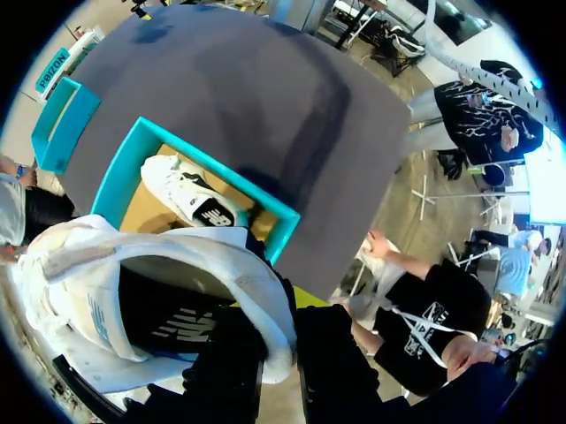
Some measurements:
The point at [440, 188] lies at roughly 157.7 centimetres from the camera.
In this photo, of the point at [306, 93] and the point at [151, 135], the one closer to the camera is the point at [151, 135].
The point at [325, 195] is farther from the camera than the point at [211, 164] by 17.0 centimetres.
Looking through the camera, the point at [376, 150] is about 49.9 centimetres away.
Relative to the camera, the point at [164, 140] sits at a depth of 31.8 centimetres.
